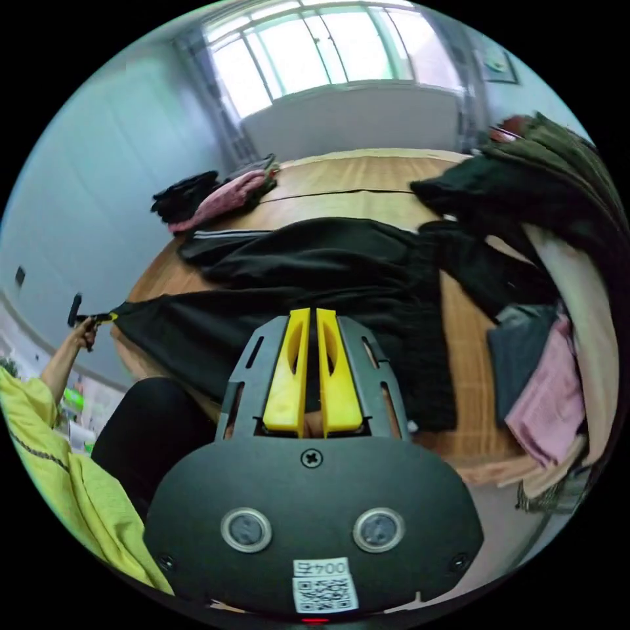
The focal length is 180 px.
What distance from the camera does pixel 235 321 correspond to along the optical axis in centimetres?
45.2

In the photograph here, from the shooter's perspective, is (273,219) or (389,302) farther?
(273,219)

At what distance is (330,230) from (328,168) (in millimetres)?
975

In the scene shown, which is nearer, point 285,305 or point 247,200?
point 285,305

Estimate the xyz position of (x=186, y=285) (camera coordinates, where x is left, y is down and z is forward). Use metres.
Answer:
(0.582, -0.162, 0.689)

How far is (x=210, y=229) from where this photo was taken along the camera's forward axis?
0.949 metres

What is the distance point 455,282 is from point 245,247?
0.644 metres

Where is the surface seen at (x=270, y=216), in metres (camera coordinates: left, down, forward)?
(0.223, -0.508, 0.796)

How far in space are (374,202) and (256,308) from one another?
25.49 inches

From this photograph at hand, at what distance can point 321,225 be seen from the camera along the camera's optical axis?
0.546 m

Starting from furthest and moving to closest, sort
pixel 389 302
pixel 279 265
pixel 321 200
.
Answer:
pixel 321 200 → pixel 279 265 → pixel 389 302

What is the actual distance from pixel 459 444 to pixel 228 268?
29.21 inches

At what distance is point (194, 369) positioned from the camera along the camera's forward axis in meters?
0.421

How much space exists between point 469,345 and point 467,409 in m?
0.133

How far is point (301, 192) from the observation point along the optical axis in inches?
34.74

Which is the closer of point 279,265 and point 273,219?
point 279,265

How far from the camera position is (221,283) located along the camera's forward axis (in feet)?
1.909

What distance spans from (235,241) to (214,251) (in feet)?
0.348

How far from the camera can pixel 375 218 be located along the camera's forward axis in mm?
596

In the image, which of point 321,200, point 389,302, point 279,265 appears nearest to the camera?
point 389,302

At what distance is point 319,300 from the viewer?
1.372ft

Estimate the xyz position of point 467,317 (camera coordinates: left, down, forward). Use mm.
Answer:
(-347, -8, 337)

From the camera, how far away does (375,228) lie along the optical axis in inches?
19.94
